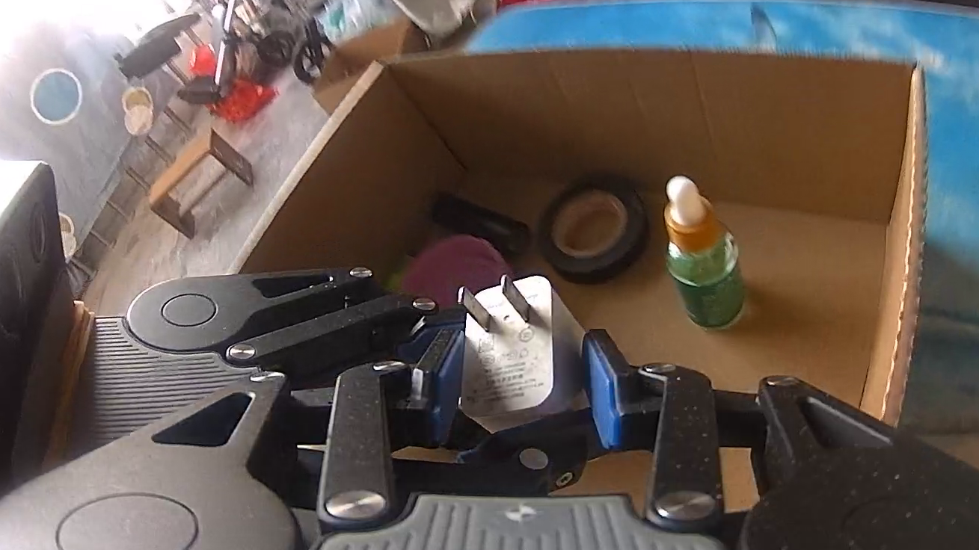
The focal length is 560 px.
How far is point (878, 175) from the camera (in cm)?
24.8
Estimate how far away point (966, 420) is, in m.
0.198
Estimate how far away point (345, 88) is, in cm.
148.9
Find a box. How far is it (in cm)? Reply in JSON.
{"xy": [805, 153], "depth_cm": 26.1}
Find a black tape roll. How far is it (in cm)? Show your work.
Pixel: (594, 228)
Edges: (544, 259), (642, 201)
Apparent span = sqrt((642 - 544)**2 + (259 - 201)**2) = 114 px
Real span ~ 7.1 cm
Distance from the camera = focal length * real span / apparent span = 560 * 7.1 / 114 = 34.9 cm
